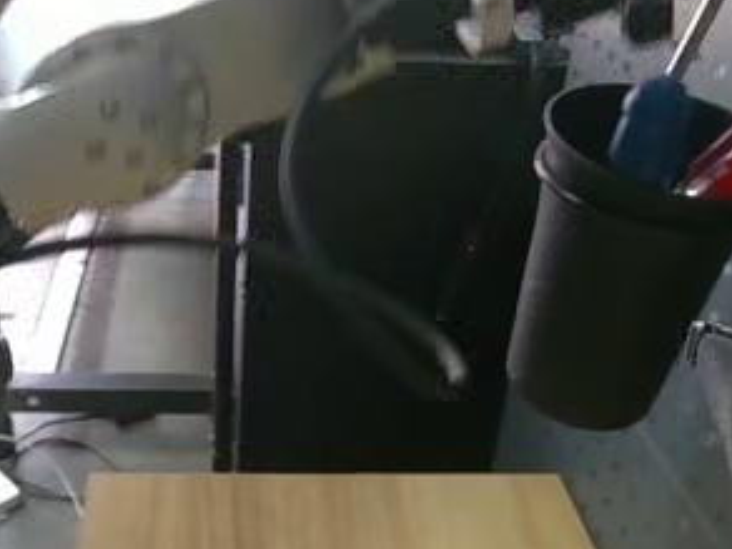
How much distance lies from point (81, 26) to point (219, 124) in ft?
0.149

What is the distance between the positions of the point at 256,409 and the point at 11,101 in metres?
0.673

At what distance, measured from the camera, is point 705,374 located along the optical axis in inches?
4.40

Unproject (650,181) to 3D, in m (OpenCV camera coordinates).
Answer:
(0.093, -0.030, 0.336)

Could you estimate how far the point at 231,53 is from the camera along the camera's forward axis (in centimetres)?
25.0

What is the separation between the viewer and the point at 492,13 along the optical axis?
0.851 ft

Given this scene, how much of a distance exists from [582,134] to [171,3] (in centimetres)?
19.9

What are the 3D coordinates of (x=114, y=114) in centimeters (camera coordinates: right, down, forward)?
(-6.5, -4.1, 24.9)

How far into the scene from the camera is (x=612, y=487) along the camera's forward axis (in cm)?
54.8

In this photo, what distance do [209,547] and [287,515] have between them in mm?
53

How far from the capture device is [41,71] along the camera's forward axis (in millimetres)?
239

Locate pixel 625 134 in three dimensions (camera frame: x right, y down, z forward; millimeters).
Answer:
(84, -46, 333)

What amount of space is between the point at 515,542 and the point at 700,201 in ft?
0.979

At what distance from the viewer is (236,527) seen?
21.63 inches

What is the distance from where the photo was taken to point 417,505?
0.589 m

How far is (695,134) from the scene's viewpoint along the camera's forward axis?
36.3 cm

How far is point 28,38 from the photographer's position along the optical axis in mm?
241

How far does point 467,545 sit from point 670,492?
0.127m
